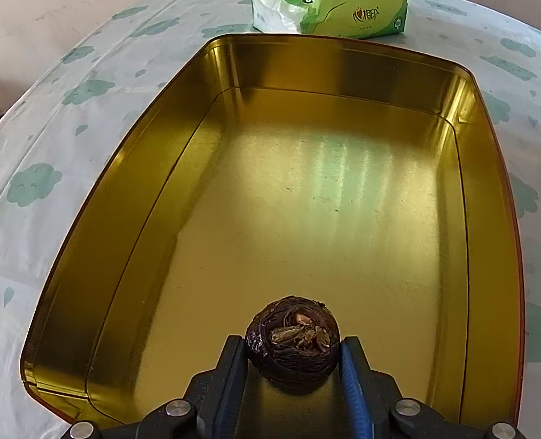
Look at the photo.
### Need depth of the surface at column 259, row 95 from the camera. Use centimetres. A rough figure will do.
around 23 centimetres

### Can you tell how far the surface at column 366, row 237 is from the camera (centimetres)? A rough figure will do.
around 16 centimetres

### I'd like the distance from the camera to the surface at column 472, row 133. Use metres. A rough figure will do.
around 0.17 metres

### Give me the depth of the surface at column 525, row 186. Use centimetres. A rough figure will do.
around 17 centimetres

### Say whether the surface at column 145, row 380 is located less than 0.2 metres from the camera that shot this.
yes

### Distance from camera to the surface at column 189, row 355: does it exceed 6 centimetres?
yes

